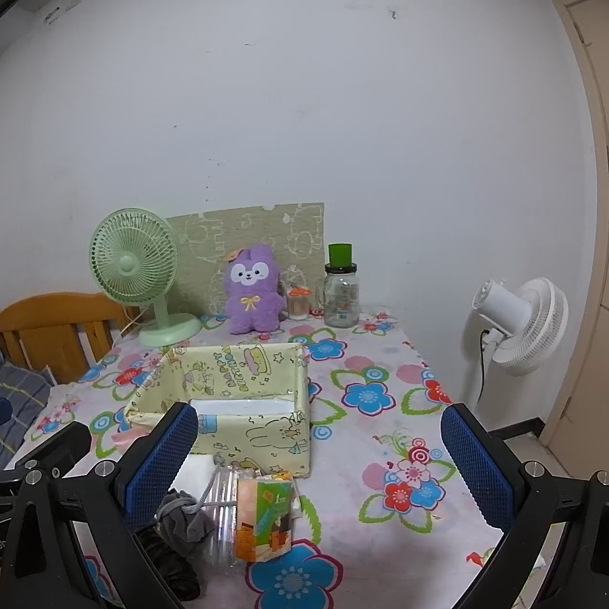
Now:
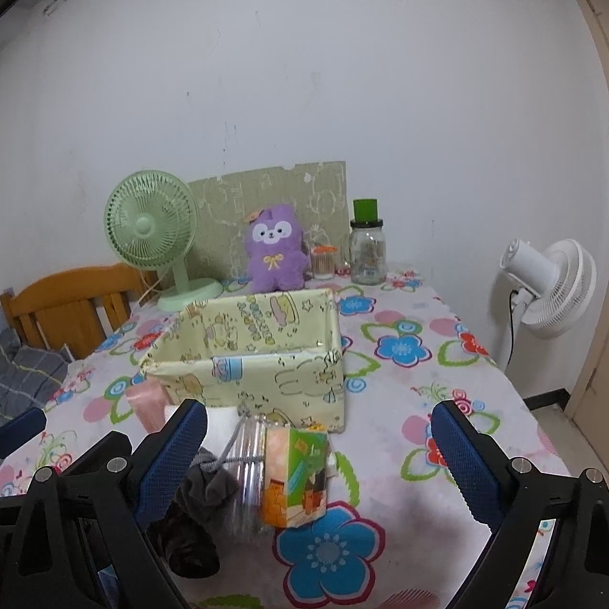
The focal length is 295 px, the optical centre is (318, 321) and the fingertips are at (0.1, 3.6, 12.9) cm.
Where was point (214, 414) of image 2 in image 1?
[193, 460]
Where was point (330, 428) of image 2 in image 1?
[296, 474]
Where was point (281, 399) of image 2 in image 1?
[252, 450]
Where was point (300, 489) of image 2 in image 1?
[267, 531]
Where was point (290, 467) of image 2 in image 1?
[258, 513]
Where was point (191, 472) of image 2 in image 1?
[173, 514]
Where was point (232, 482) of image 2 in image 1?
[209, 523]
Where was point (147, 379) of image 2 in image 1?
[133, 428]
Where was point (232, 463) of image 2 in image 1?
[209, 506]
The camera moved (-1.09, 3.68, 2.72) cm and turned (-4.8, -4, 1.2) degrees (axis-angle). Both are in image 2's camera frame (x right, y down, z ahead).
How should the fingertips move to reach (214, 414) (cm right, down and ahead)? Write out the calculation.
In image 1: (193, 460)
Lens distortion: too large to triangulate
Depth ≈ 24.2 cm
Right of the camera ≈ -9.3 cm
Down from the camera ≈ 8.3 cm
Offset = (right, down, depth) - fingertips = (-9.3, 8.3, 24.2) - (0.1, 3.6, 12.9) = (-9.4, 4.7, 11.3) cm
Would closing now pinch that exact spot? no
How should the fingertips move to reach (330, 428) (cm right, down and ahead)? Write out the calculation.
In image 1: (296, 474)
Lens distortion: too large to triangulate
Depth ≈ 27.3 cm
Right of the camera ≈ 1.1 cm
Down from the camera ≈ 10.3 cm
Offset = (right, down, depth) - fingertips = (1.1, 10.3, 27.3) - (0.1, 3.6, 12.9) = (1.0, 6.7, 14.4) cm
Would closing now pinch that exact spot? no
